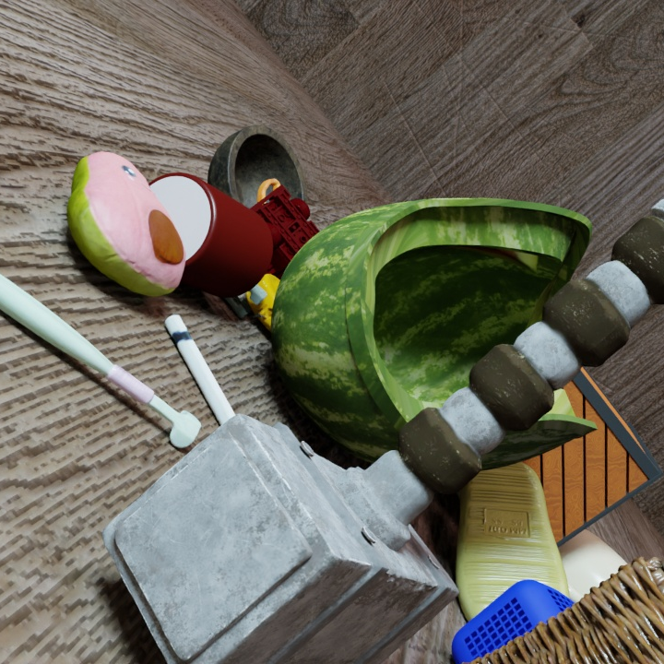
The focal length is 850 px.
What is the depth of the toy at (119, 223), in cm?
54.5
